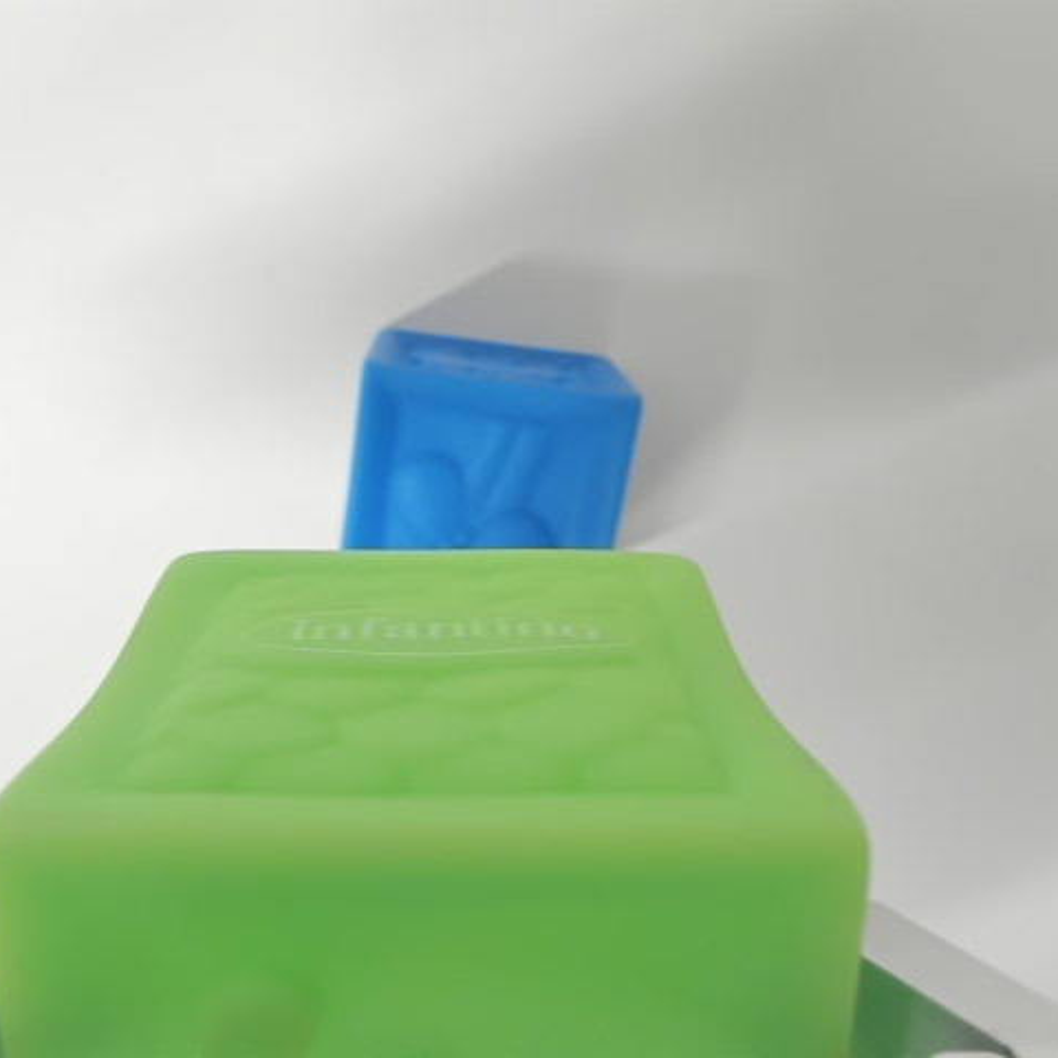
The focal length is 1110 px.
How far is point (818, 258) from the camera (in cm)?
25.0
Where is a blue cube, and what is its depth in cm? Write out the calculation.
Location: (490, 441)
Edge pixels: (358, 437), (627, 468)
Size in pixels = sqrt((627 - 358)^2 + (468 - 437)^2) = 271 px
Physical size: about 5.2 cm
Distance = focal length * physical size / size in pixels = 1110 * 5.2 / 271 = 21.3 cm
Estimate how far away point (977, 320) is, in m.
0.254
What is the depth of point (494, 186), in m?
0.246
